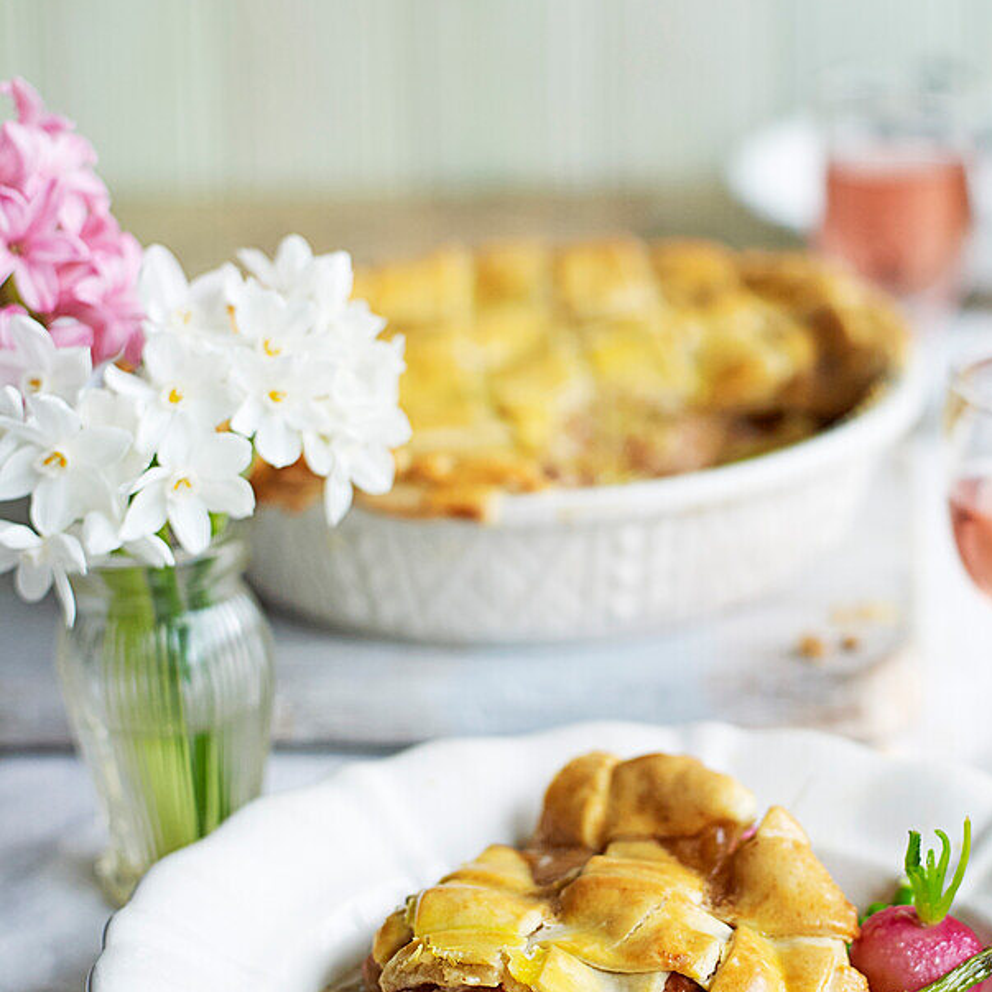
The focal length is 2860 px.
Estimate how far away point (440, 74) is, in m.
1.777
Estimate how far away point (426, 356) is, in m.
0.960
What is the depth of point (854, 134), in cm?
116.4
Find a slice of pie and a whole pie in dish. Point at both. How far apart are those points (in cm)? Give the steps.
Slice of pie: at (634, 917), depth ≈ 65.0 cm
Whole pie in dish: at (611, 364), depth ≈ 98.5 cm
Difference in the image plane ≈ 15.2 cm
Depth difference = 98.5 - 65.0 = 33.5 cm
Total distance = √(difference in the image plane² + depth difference²) = √(15.2² + 33.5²) = 36.8 cm
